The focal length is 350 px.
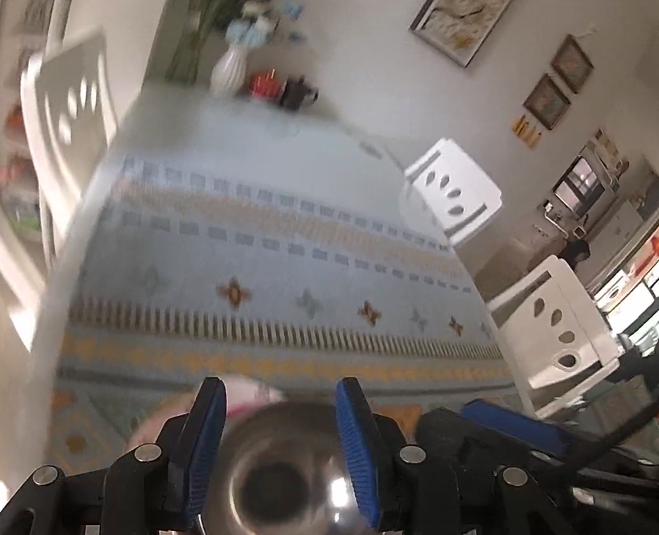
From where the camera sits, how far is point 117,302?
311 millimetres

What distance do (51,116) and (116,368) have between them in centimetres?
40.2

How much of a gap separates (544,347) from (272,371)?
78.7 centimetres

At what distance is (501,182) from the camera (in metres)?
1.51

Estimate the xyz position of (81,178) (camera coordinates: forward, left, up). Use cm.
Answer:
(49.7, 43.1, 17.0)

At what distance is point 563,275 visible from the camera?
812mm

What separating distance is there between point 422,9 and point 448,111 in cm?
41.5

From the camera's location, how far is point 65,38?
530 millimetres

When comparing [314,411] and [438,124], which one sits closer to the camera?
[314,411]

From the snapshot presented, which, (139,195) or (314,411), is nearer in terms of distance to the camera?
(314,411)

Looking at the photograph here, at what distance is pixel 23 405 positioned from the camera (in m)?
0.19

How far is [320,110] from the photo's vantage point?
42.56 inches

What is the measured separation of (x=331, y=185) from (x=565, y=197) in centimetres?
447.2

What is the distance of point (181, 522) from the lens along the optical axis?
0.06 metres

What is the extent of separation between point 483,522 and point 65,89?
672 mm

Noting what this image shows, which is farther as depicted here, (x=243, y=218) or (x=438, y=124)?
(x=438, y=124)

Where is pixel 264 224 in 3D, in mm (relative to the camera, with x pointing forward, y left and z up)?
(524, 97, 66)

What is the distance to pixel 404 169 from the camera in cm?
133.5

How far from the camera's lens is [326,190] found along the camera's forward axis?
0.70 metres

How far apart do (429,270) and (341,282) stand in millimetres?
249

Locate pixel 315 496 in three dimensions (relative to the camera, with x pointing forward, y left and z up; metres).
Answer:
(0.194, 0.005, -0.148)

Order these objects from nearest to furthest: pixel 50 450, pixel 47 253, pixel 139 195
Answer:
1. pixel 50 450
2. pixel 139 195
3. pixel 47 253

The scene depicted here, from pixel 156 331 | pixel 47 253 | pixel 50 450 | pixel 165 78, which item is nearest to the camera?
pixel 50 450
